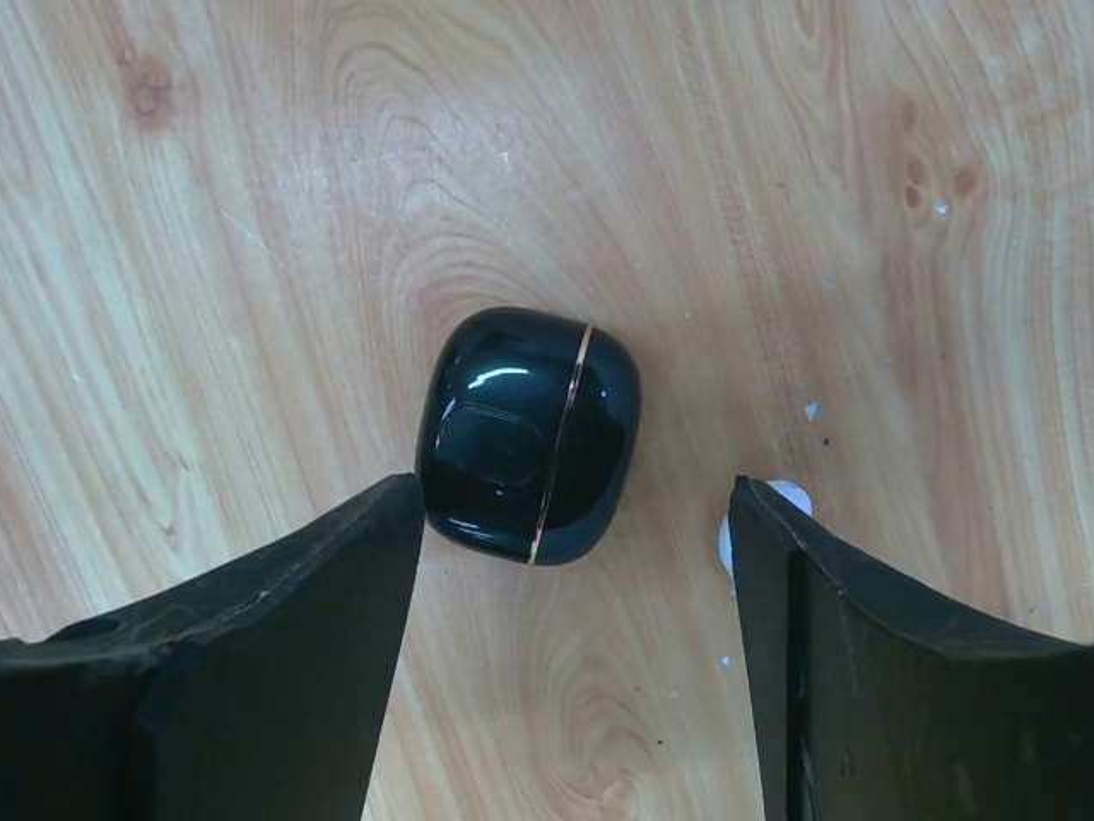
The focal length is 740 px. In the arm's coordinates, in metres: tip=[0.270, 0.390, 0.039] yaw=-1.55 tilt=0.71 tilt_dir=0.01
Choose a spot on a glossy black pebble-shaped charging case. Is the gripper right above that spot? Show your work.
Glossy black pebble-shaped charging case: pixel (530, 418)
Spot straight below the gripper: (567, 493)
Error right in the picture ≈ -0.008 m
Error up in the picture ≈ 0.015 m
Picture right, in the arm's axes = (cos(yaw), sin(yaw)) = (cos(-1.55), sin(-1.55)) = (0.021, -1.000)
Picture up, in the arm's axes = (-sin(yaw), cos(yaw)) = (1.000, 0.021)
Move = error right × picture right + error up × picture up = -0.008 × (0.021, -1.000) + 0.015 × (1.000, 0.021) = (0.015, 0.008) m
Goal = tip + move = (0.270, 0.390) + (0.015, 0.008) = (0.285, 0.398) m
Length of the move = √(0.015² + 0.008²) = 0.017 m
Lined up (within 0.02 m)? 0.017 < 0.02, so yes
